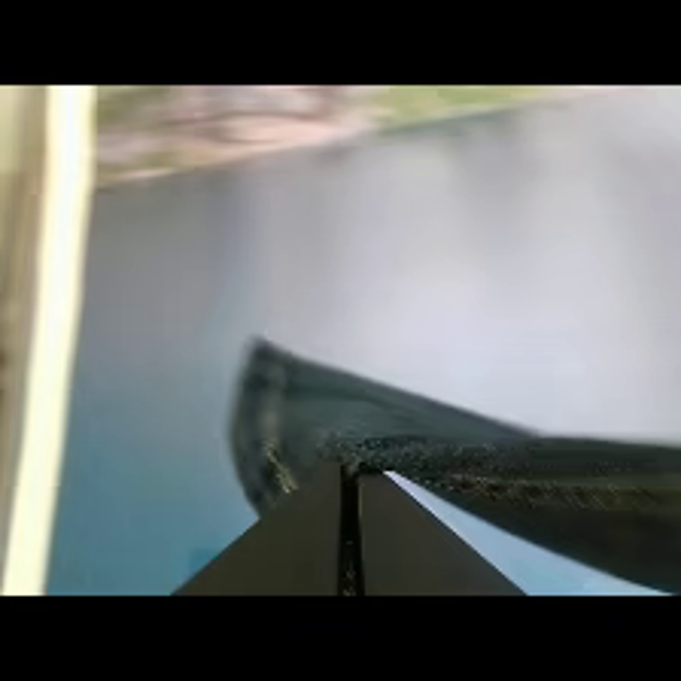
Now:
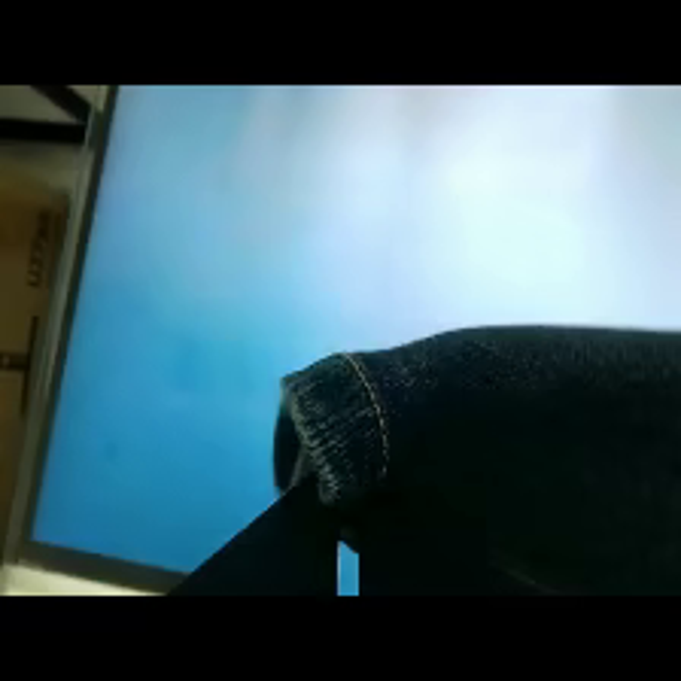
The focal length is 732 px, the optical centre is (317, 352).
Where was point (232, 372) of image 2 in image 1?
out of view
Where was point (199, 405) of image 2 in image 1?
out of view
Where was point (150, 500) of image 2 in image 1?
out of view
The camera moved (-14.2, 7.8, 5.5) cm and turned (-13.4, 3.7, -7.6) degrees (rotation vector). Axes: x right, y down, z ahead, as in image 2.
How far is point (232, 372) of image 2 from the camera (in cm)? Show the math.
Match in image 1: out of view, so can't triangulate
Depth: about 51.9 cm
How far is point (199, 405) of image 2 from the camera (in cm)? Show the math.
Match in image 1: out of view, so can't triangulate
Depth: about 52.3 cm
